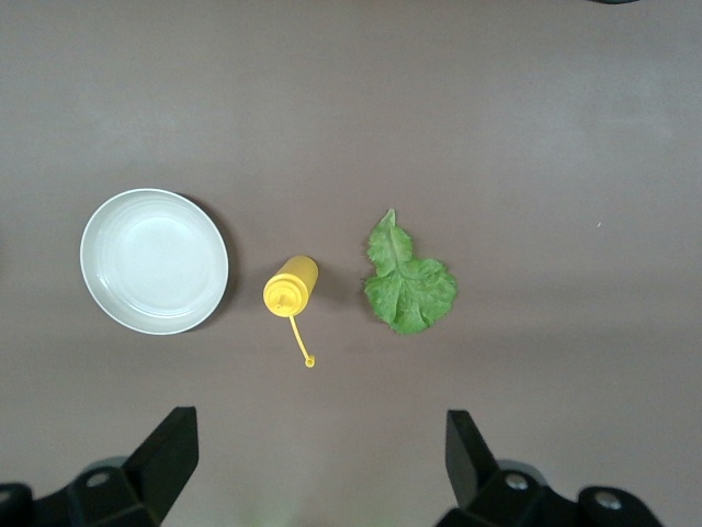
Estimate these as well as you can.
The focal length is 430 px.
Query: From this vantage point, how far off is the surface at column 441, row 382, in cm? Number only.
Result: 61.6
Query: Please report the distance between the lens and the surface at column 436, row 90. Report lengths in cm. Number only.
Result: 54.2
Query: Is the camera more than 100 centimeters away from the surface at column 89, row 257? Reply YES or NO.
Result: NO.
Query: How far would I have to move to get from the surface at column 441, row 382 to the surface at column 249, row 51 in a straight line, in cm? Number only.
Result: 51.9
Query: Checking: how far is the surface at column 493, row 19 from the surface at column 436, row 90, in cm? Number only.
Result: 10.9
